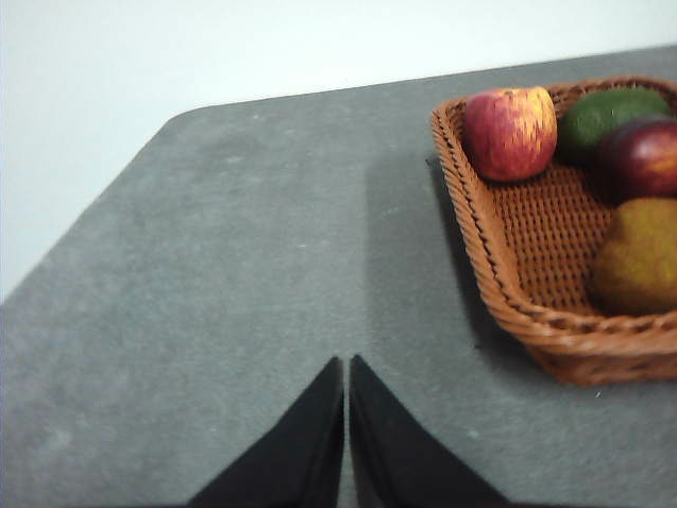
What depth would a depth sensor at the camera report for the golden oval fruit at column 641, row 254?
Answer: approximately 234 millimeters
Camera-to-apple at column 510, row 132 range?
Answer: approximately 350 millimeters
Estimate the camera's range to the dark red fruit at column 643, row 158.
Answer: approximately 305 millimeters
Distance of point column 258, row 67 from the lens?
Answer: approximately 683 millimeters
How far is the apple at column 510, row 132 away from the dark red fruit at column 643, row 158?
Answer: approximately 87 millimeters
